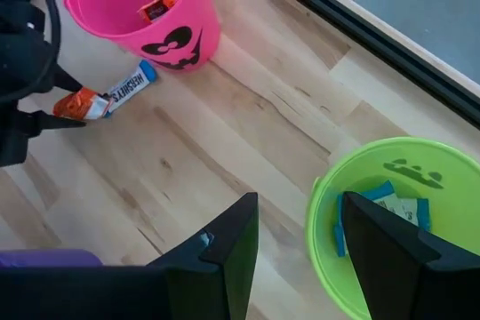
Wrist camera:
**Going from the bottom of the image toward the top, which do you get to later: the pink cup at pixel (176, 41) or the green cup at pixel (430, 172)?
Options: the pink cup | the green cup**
the pink cup

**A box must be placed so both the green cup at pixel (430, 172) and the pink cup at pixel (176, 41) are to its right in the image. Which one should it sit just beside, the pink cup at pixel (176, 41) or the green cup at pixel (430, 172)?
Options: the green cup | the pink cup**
the pink cup

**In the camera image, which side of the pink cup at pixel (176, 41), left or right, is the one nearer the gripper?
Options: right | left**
right

